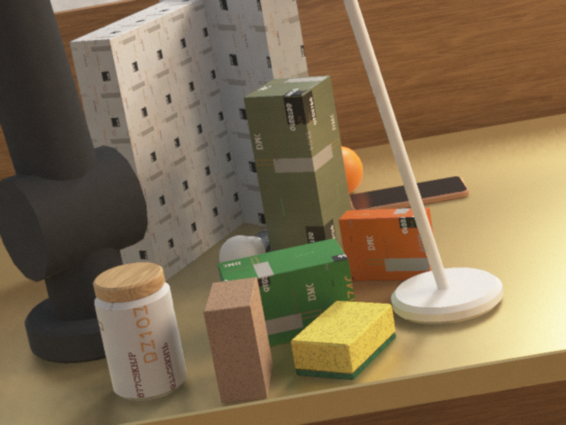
Q1. Depth check: is point (x=249, y=67) in front of point (x=89, y=266) from the camera's point of view? Yes or no?
A1. no

Q2. Depth of the box near (x=383, y=244) from the viewer?
A2. approximately 1.49m

Q3. Tell me how far into the scene point (x=553, y=24) sits, measured from the camera.
A3. approximately 2.00m

Q4. In this picture, how far from the camera is point (x=461, y=246)?
A4. approximately 1.56m

Q5. Does the camera see point (x=272, y=292) at a greater distance than point (x=144, y=3)? Yes or no?
A5. no

